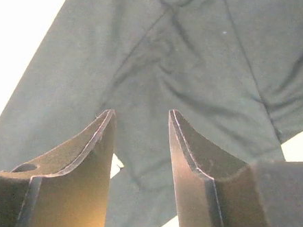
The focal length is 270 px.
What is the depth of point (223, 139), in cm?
31.4
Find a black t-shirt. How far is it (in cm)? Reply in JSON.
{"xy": [206, 38], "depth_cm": 28.6}
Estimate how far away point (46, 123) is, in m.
0.373
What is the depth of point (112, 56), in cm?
31.8
